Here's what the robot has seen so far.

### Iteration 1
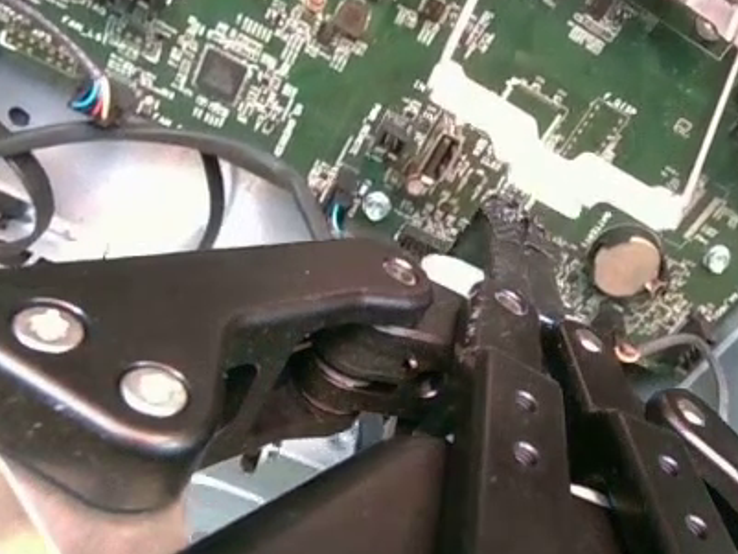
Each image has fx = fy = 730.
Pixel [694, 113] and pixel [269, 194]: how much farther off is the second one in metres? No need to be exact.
Approximately 0.04 meters.
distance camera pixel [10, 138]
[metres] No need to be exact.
Approximately 0.19 meters.
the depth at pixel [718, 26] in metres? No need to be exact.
Approximately 0.16 meters.

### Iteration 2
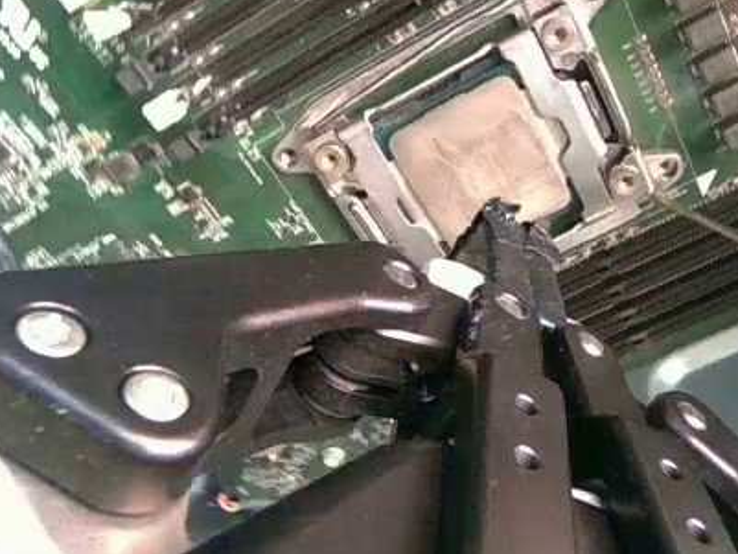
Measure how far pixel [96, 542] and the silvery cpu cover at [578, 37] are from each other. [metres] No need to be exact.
Approximately 0.17 meters.
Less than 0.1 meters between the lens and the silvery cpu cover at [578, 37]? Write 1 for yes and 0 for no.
0
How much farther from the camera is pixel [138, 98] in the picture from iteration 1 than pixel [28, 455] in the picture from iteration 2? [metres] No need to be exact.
0.13 meters.
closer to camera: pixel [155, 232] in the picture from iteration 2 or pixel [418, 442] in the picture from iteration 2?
Pixel [418, 442] in the picture from iteration 2.
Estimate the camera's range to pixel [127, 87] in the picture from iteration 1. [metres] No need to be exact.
Approximately 0.20 meters.
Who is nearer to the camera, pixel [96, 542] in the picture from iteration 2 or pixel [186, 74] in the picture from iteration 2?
Pixel [96, 542] in the picture from iteration 2.
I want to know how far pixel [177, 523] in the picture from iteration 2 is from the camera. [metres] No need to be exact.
Approximately 0.07 meters.
